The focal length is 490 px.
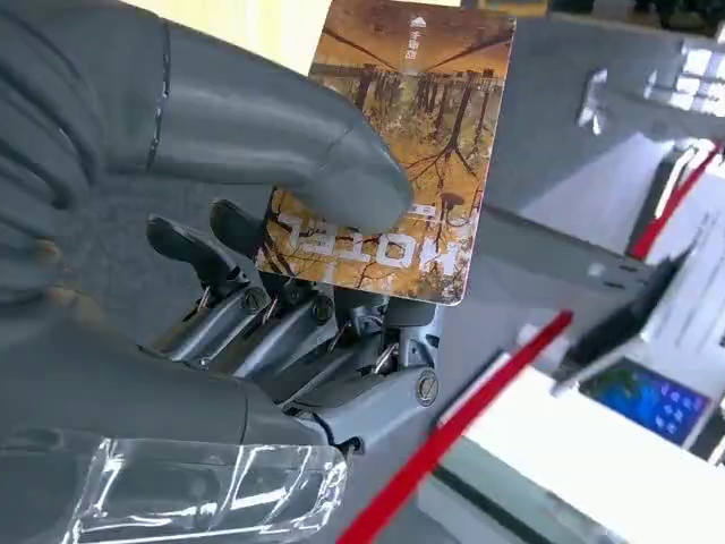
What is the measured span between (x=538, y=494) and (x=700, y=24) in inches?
96.77

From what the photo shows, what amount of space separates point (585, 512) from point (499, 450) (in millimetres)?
556

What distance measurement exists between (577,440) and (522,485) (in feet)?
1.456

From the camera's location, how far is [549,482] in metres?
2.686

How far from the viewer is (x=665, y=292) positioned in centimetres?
104.9

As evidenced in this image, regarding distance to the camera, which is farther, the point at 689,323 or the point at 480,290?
the point at 689,323

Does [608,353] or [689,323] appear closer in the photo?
[608,353]

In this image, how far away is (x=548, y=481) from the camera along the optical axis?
2687mm

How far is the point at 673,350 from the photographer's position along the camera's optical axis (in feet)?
18.509

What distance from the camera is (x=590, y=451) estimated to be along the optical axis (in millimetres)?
2838

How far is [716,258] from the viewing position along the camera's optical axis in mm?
5199

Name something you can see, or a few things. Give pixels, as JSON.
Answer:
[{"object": "card", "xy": [401, 142]}]

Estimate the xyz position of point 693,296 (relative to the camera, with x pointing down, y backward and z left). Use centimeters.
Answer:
(28.5, -542.1, -387.7)

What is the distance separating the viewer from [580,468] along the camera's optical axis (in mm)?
2753

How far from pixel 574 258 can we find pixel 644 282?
178 mm

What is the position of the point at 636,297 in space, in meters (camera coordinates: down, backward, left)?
(0.060, -1.103, -0.643)

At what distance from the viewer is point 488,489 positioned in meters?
3.107
